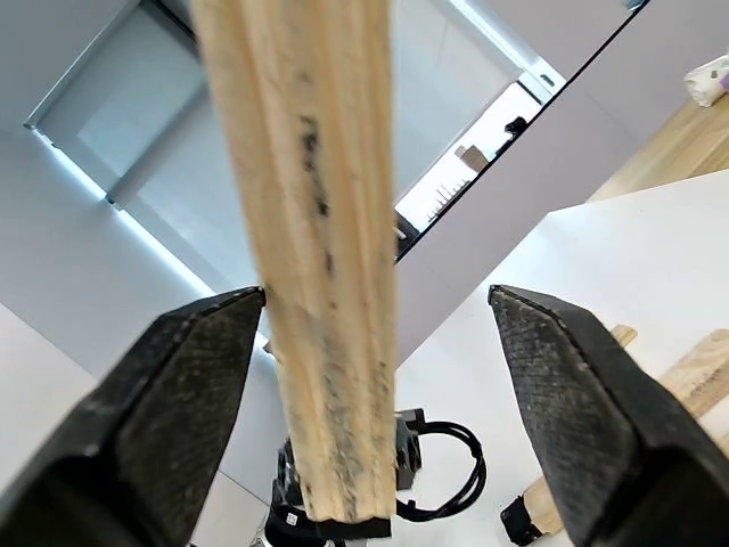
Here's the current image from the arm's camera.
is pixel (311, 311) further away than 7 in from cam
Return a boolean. False
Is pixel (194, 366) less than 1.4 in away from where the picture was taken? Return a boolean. False
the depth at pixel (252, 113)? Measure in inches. 3.2
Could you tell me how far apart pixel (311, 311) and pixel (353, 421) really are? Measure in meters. 0.039
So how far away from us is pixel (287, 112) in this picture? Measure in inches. 3.1
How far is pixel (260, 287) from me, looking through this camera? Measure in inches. 3.7
